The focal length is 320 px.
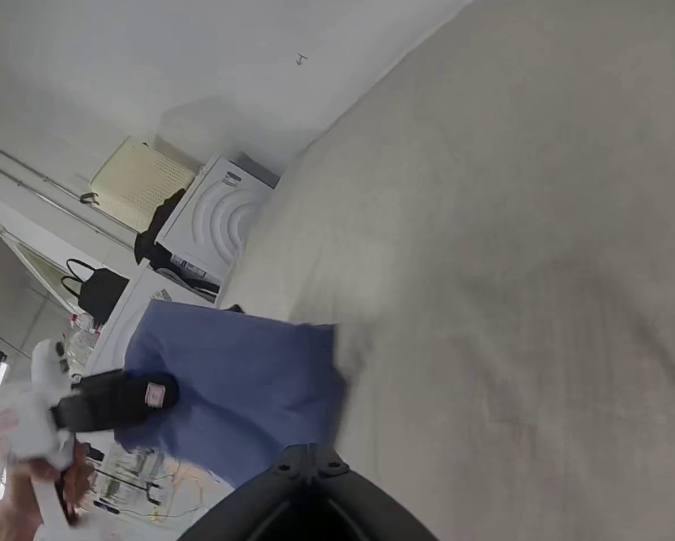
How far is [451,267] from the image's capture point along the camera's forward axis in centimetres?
25.5

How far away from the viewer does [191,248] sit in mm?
1213

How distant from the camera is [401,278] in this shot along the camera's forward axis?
0.303m

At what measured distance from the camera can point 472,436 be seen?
163 millimetres

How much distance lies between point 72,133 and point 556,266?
104.99 inches

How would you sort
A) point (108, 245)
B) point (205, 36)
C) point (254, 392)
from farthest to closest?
point (108, 245) → point (205, 36) → point (254, 392)

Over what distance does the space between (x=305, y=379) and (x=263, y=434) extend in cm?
5.9

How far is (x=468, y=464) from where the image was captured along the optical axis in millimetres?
153

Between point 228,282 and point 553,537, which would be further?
point 228,282

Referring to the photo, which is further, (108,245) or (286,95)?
(108,245)

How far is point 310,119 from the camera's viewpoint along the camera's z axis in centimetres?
131.6

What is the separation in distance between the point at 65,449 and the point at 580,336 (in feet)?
1.364

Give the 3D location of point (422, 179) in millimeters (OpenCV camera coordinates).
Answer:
(100, -107, 365)

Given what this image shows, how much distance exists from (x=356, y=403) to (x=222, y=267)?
1131 millimetres

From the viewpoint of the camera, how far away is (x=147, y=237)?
1187mm

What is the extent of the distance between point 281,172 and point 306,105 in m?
0.458

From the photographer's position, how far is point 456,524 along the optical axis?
0.133 m

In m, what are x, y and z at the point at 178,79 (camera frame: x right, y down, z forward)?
(-0.712, -0.927, 1.236)

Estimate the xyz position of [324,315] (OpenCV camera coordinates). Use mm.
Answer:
(-16, 54, 389)

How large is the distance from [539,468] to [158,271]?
1.312m

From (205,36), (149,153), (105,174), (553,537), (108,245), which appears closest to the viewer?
(553,537)

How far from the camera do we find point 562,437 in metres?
0.122

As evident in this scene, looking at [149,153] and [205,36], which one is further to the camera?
[149,153]
